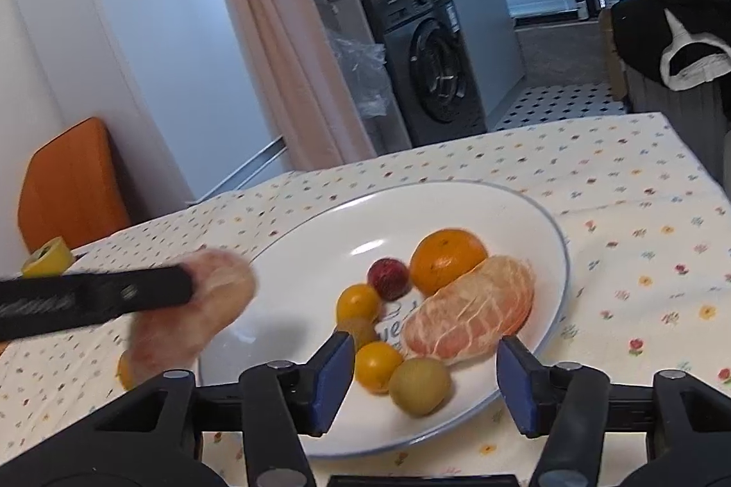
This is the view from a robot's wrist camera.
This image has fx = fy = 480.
Gust hitting the peeled pomelo segment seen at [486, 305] on its outward-facing side: would it move right or left in the photo?
Answer: left
Suppose the peeled pomelo segment moved straight down the image without any sideways drift. Would it end up in the right half of the frame?
Answer: yes
